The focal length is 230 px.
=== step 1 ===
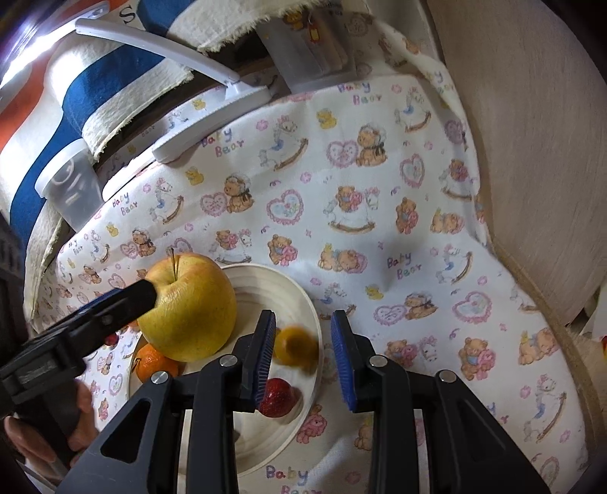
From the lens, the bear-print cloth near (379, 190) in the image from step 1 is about 7.6 inches away.
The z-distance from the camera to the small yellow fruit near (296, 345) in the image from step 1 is 5.7 inches.
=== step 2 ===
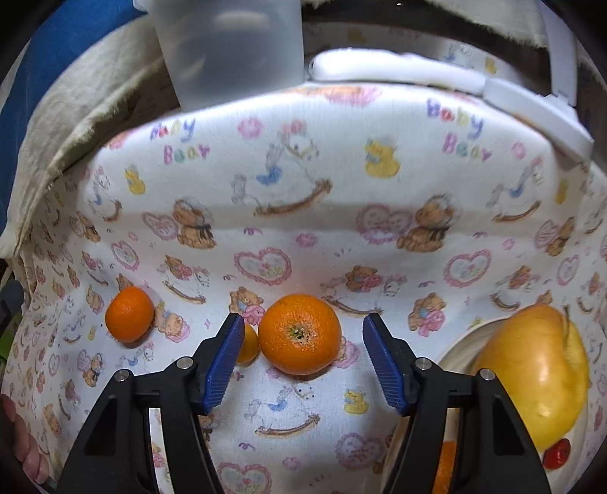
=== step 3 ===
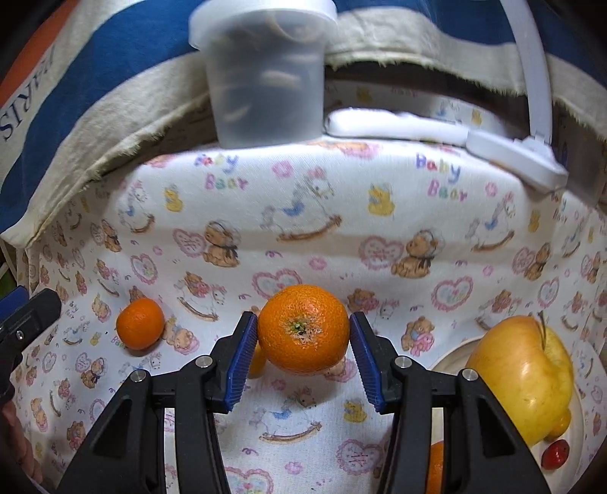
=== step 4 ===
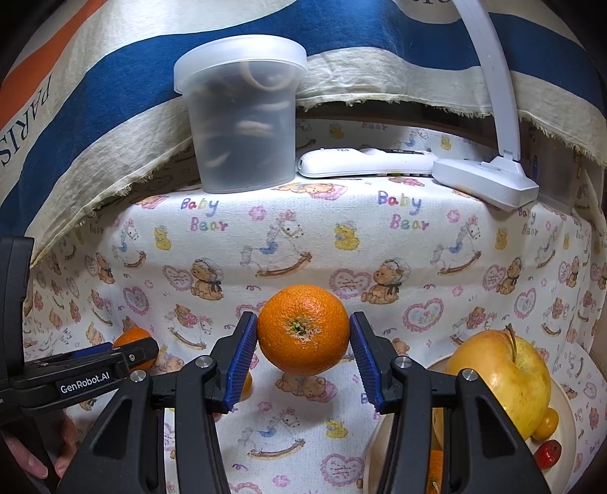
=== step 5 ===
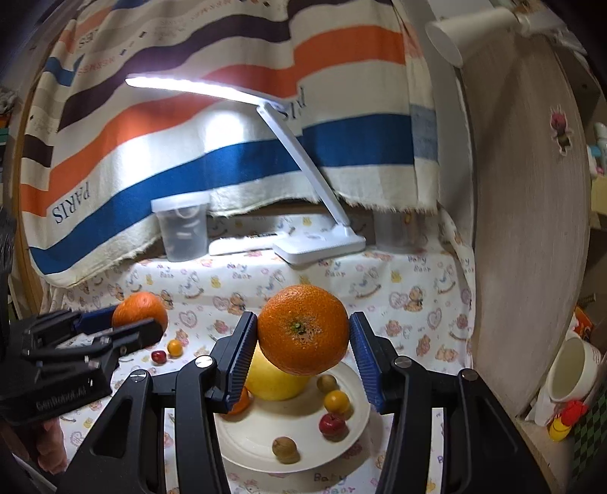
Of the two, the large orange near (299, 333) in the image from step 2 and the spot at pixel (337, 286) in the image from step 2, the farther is the spot at pixel (337, 286) in the image from step 2.
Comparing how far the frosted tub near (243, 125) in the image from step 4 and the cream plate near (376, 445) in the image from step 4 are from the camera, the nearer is the cream plate.
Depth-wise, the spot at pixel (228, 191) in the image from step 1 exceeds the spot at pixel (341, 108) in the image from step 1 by 1.4 inches.
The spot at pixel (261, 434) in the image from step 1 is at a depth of 4.7 inches.
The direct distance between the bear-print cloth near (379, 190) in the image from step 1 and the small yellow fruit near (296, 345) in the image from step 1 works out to 5.7 inches.
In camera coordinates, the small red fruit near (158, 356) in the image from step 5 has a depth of 11.3 inches.
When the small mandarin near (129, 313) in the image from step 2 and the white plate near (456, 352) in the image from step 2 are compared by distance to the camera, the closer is the white plate.
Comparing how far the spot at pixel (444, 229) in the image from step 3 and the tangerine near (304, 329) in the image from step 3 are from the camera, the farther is the spot at pixel (444, 229) in the image from step 3.
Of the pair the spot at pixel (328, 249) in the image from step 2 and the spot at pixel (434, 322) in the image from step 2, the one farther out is the spot at pixel (434, 322) in the image from step 2.
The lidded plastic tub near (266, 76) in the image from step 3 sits 4.1 inches from the camera.
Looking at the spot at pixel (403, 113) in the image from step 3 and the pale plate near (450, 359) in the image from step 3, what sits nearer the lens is the pale plate near (450, 359) in the image from step 3.
